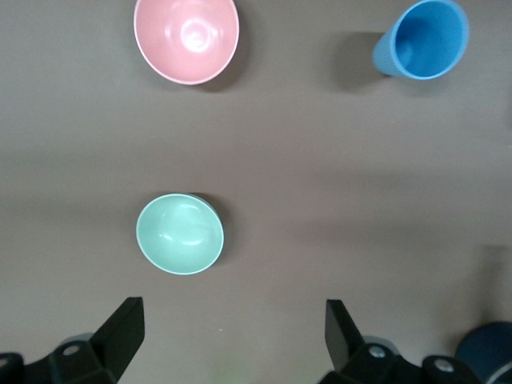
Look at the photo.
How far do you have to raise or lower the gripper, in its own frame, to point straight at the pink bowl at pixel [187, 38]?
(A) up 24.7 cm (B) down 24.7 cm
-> (A) up 24.7 cm
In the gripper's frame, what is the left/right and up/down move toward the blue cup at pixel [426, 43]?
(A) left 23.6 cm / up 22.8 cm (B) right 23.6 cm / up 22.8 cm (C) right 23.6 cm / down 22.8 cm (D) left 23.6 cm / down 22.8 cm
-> (B) right 23.6 cm / up 22.8 cm
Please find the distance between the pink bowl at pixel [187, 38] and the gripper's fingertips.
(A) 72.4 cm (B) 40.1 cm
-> (B) 40.1 cm
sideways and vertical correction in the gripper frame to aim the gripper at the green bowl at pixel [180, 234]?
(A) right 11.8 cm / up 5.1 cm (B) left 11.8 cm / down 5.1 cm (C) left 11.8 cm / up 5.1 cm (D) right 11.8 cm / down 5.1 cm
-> (B) left 11.8 cm / down 5.1 cm
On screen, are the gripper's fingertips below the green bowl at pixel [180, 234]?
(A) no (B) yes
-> (B) yes
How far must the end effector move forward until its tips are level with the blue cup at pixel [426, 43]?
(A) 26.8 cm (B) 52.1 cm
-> (A) 26.8 cm
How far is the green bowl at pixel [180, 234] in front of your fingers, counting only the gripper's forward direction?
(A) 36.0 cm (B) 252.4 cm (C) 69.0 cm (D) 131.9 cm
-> (A) 36.0 cm
